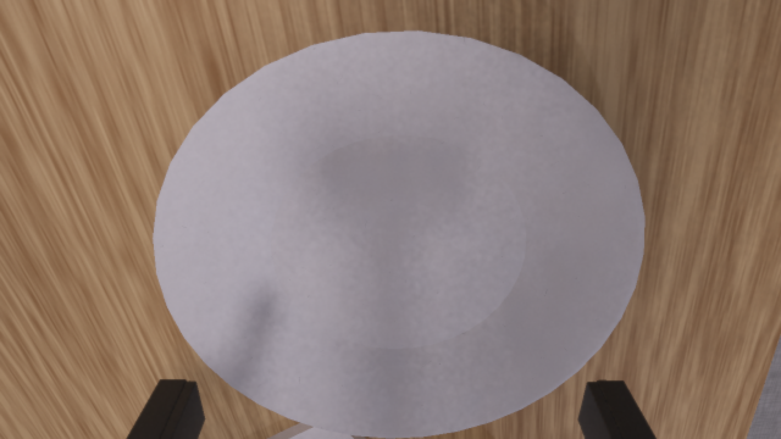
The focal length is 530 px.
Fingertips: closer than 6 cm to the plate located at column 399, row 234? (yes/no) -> No.
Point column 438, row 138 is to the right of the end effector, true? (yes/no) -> Yes.
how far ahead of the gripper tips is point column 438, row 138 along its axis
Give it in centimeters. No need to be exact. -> About 12 cm.
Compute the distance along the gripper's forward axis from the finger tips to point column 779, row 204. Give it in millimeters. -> About 126 mm.
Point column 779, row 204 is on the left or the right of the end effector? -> Right.
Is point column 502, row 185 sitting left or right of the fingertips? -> Right.
